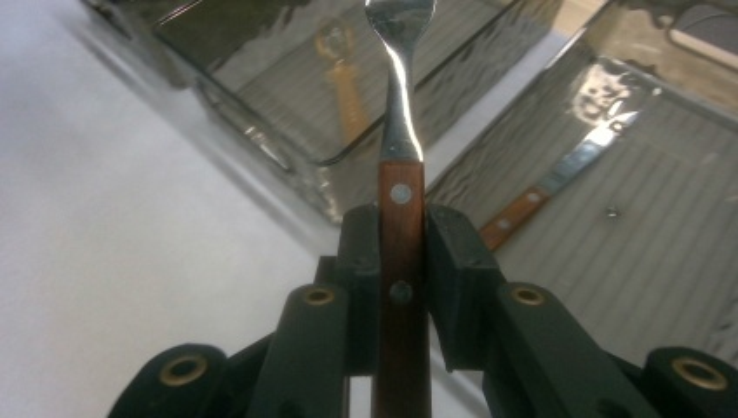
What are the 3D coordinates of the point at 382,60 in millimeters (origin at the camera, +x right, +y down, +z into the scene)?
(12, -122, 307)

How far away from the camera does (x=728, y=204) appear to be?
0.784 ft

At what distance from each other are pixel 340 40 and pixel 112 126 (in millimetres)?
193

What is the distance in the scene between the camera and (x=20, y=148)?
0.283 metres

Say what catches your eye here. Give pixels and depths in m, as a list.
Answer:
- steel fork (399, 157): 0.094 m

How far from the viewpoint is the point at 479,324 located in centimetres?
7.4

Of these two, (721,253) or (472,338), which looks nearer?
(472,338)

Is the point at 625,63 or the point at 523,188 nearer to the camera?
the point at 523,188

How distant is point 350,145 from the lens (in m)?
0.178

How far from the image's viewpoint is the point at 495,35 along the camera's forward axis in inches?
9.04

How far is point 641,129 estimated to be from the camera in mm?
269

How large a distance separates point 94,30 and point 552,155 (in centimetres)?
40.6

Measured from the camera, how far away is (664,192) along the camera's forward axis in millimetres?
245

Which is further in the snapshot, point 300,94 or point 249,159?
point 300,94

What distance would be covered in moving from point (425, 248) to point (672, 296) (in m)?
0.205

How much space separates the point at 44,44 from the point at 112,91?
99 mm

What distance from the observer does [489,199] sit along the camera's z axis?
24.6 centimetres

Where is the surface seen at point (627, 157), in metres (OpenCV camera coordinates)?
(0.179, -0.036, 0.258)
